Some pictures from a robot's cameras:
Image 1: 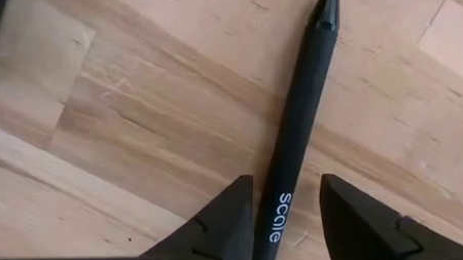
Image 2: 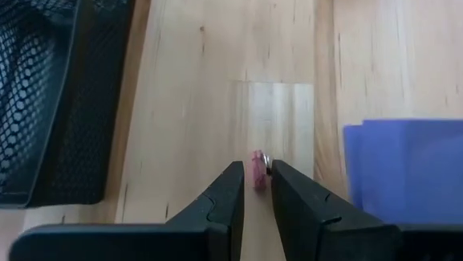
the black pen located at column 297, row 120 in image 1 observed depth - 10.3 centimetres
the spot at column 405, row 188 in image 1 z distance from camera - 11.2 centimetres
